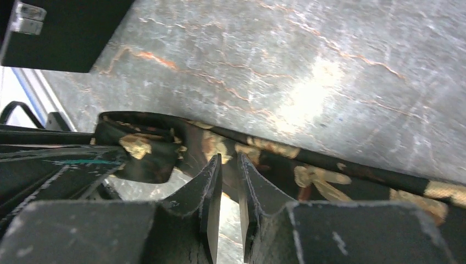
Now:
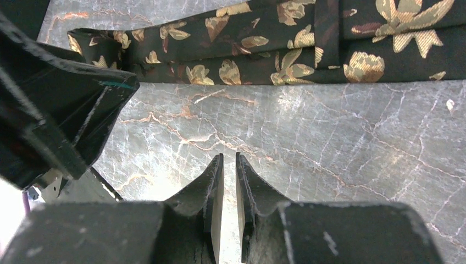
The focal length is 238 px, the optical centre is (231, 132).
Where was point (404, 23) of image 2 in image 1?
out of view
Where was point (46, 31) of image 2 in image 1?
[109, 58]
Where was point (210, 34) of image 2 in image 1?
hidden
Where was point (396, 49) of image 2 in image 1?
out of view
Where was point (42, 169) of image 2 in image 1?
moved
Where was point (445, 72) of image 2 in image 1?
out of view
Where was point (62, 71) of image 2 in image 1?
moved
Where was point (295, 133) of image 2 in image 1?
out of view
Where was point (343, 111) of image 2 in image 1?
out of view
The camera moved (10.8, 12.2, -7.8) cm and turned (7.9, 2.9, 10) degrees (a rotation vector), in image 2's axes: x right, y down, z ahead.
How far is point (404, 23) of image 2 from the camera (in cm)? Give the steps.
In image 1: out of view, so can't triangulate
Estimated depth ≈ 12.1 cm
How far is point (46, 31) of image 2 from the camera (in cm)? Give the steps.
In image 1: (109, 58)
Lens distortion: small
Corrected for the turn = (109, 58) rotated by (-7.9, -2.9, -10) degrees = (89, 114)
Disparity in y = 114 - 31 = 83 px
Pixels from centre = 114 - 132 = -18 px
Depth = (focal length · move down - pixels from centre · move ahead) / disparity = (238 · 12.2 - (-18) · (-7.8)) / 83 = (2903.6 - 140.4) / 83 = 2763.2 / 83 = 33.3 cm
